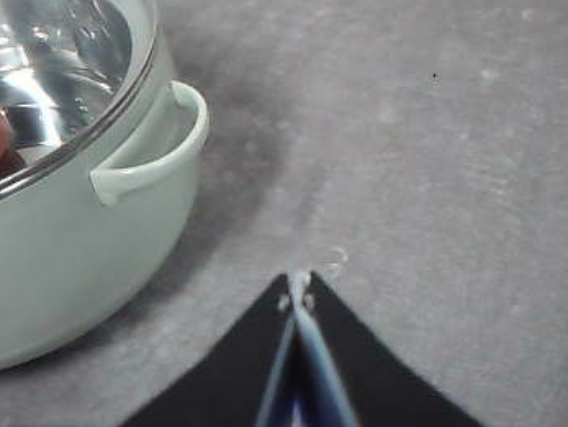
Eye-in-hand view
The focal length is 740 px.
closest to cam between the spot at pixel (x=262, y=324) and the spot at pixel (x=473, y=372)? Measured from the camera, the closer of the spot at pixel (x=262, y=324) and the spot at pixel (x=473, y=372) is the spot at pixel (x=262, y=324).
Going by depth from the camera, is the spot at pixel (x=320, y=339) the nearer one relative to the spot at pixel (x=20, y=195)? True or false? true
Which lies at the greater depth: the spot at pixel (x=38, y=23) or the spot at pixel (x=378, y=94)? When the spot at pixel (x=38, y=23) and the spot at pixel (x=378, y=94) are compared by camera distance, the farther is the spot at pixel (x=378, y=94).
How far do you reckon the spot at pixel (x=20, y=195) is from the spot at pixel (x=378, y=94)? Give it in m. The spot at pixel (x=20, y=195) and the spot at pixel (x=378, y=94) are 0.29 metres apart.
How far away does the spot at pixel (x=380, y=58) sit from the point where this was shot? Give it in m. The distance between the lens and the spot at pixel (x=380, y=58) is 0.56 metres.
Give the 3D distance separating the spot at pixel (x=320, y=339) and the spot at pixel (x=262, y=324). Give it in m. From the spot at pixel (x=320, y=339) to the spot at pixel (x=262, y=324) it is 0.01 metres.
